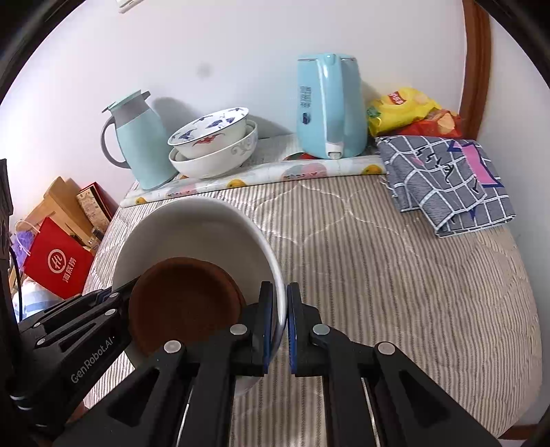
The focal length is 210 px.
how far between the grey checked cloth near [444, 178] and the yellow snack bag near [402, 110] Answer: ~0.173 metres
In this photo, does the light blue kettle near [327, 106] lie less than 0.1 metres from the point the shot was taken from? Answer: no
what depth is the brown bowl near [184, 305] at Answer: ~0.115 metres
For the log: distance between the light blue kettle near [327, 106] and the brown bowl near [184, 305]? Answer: ~0.294 metres
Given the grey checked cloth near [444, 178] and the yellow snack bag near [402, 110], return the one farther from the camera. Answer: the yellow snack bag
